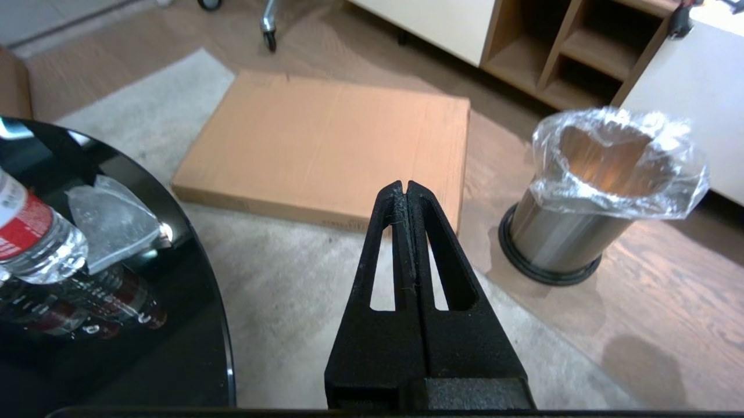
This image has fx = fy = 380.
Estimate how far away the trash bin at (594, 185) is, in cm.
68.4
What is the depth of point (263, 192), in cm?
90.5
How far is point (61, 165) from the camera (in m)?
0.462
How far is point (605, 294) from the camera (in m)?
0.830
